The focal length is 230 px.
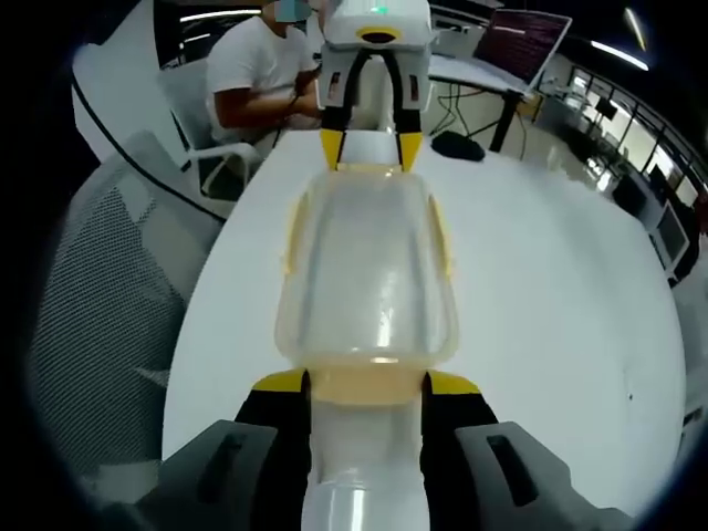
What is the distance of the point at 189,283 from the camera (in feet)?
0.731

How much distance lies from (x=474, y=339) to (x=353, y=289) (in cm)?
12.3

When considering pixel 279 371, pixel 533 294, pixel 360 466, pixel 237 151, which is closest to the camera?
pixel 360 466

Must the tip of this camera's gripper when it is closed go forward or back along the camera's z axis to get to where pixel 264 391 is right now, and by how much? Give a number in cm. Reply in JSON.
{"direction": "back", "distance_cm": 4.6}

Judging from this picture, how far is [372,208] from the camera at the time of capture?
7.34 inches

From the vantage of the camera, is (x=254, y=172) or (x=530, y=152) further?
(x=530, y=152)

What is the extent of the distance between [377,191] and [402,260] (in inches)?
2.81

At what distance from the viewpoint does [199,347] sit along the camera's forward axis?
17.5 cm

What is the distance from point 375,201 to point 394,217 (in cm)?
2.3

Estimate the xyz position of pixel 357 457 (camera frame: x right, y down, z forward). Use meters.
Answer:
(-0.004, 0.143, 0.135)

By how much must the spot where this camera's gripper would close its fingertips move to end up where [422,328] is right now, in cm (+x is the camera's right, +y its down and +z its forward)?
(2.5, -1.9, 1.0)

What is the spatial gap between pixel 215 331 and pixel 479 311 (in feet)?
0.833

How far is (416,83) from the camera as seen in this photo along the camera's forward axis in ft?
0.488

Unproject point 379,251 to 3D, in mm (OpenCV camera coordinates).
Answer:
(12, -12, 165)

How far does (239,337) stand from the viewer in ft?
0.604

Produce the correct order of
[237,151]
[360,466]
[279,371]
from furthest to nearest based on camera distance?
1. [237,151]
2. [279,371]
3. [360,466]

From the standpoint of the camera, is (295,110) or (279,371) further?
(295,110)

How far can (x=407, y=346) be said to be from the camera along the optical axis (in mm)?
131

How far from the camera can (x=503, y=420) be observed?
0.476 feet

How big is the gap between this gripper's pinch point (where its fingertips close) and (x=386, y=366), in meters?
0.012

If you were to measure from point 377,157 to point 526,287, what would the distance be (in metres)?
0.281

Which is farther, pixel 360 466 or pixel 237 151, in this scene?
pixel 237 151

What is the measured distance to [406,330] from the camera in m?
0.137

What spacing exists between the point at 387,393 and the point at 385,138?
0.405 meters

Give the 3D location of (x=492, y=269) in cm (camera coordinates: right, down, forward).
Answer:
(14.2, 0.1, 23.0)

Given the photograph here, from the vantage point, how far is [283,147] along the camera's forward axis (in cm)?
36.2

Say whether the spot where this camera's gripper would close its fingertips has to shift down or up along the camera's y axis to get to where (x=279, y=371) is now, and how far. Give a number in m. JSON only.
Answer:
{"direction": "down", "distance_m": 0.029}
